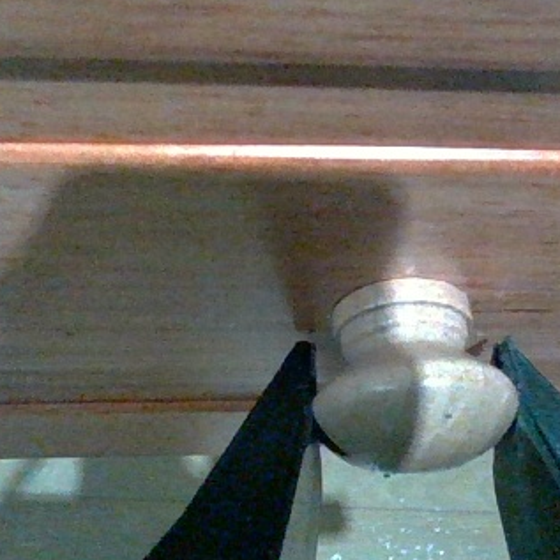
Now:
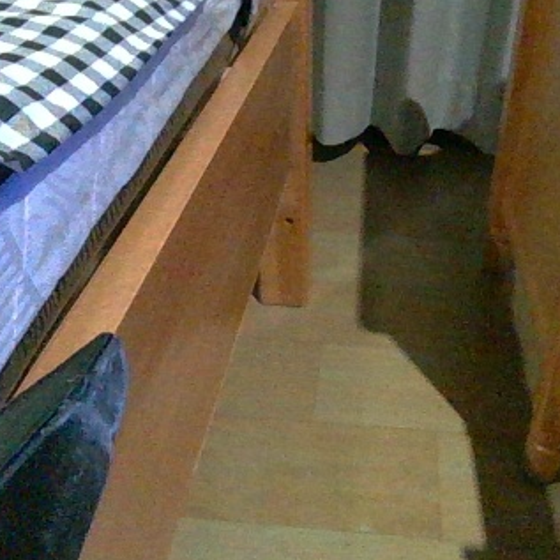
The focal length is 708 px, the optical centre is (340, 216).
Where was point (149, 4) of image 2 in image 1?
out of view
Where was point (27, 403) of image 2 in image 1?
on the gripper
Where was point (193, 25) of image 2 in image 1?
out of view
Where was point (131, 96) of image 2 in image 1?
out of view
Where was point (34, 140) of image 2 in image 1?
out of view
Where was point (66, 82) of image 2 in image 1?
out of view
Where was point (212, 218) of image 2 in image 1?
out of view
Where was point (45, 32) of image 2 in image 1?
out of view
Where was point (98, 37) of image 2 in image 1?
out of view
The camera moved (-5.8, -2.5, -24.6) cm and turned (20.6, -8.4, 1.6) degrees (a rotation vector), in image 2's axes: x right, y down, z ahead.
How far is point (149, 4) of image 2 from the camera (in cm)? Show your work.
Same point in image 1: out of view, so can't triangulate
Depth by eye ≈ 38.4 cm
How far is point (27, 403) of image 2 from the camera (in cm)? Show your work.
Same point in image 1: it moves with the camera, so can't triangulate
Depth by eye ≈ 8.2 cm
